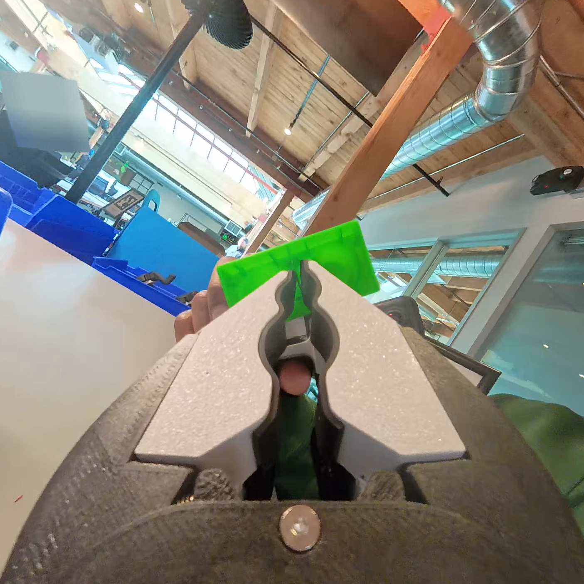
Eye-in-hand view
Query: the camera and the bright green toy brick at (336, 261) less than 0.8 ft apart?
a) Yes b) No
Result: a
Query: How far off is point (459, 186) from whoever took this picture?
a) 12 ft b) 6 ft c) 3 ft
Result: a
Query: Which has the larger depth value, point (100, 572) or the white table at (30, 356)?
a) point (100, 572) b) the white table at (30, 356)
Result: b
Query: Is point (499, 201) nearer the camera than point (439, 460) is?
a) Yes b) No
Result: b
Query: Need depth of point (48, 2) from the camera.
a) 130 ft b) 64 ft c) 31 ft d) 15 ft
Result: d
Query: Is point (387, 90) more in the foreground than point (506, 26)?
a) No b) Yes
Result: a
